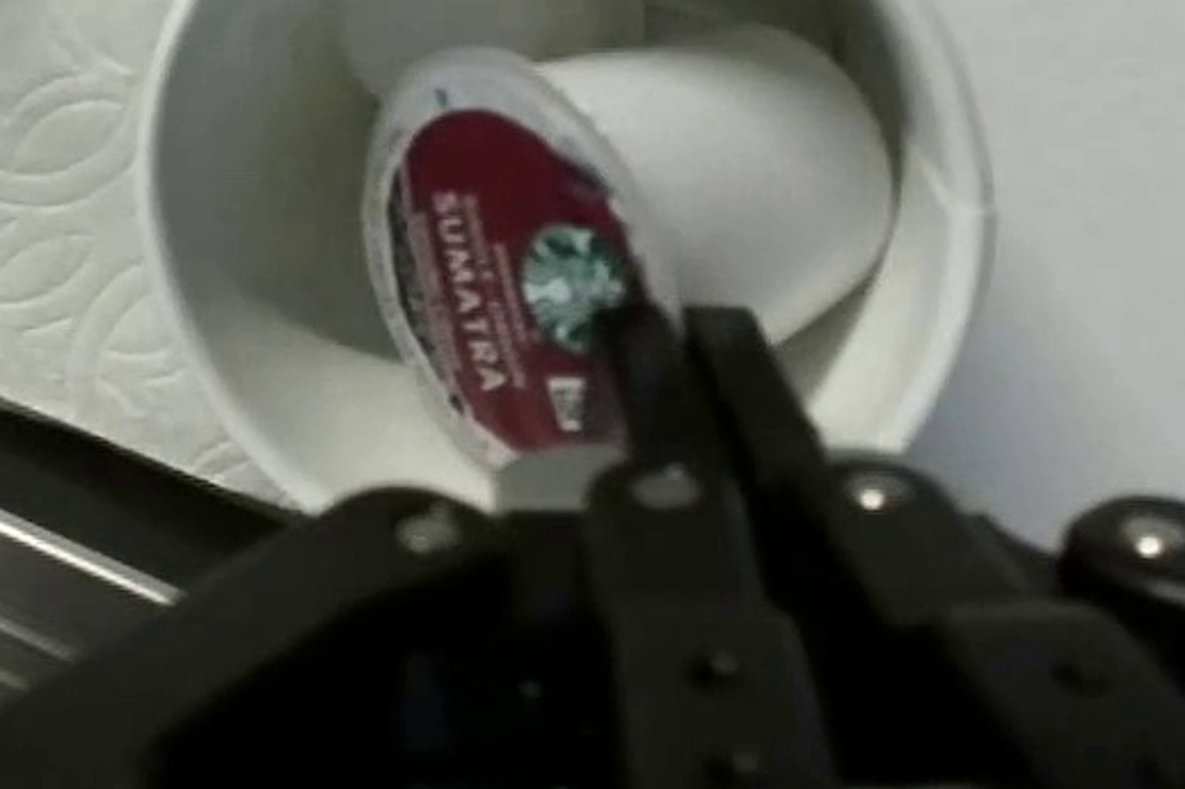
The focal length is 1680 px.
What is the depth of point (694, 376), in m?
0.152
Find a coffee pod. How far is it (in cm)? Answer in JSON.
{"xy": [662, 174], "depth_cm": 16.8}
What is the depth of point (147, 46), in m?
0.312
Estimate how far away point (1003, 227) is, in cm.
28.1
